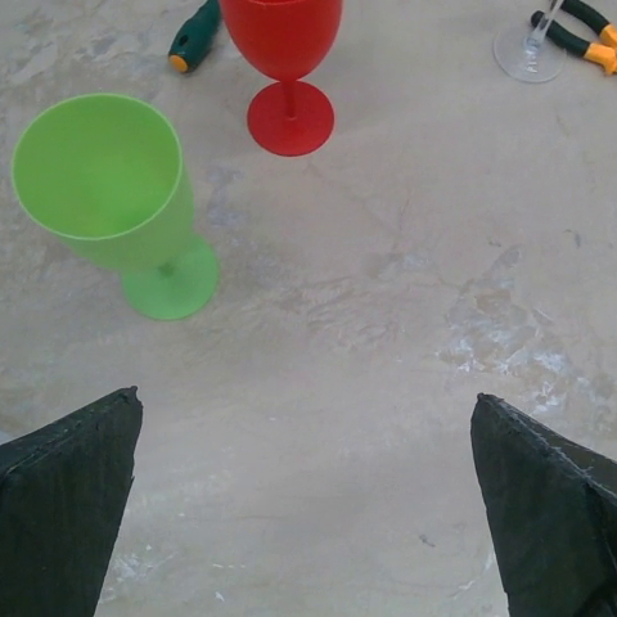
Suppose the frame gets spun around a half turn. Would the red goblet at (284,31) then be to the right or left of the green plastic goblet at (102,187)?
=> left
In a photo editor, should I drag the green plastic goblet at (102,187) left or right to bring it horizontally closer to the red goblet at (284,31)?
=> right
Cropping in from just one edge, from which edge, bottom or top, would the green plastic goblet at (102,187) survive longer than the red goblet at (284,31)?
=> top
Once the picture is rotated 180 degrees, which would have the larger top-origin y pixel value, the red goblet at (284,31) or the green plastic goblet at (102,187)?
=> the red goblet
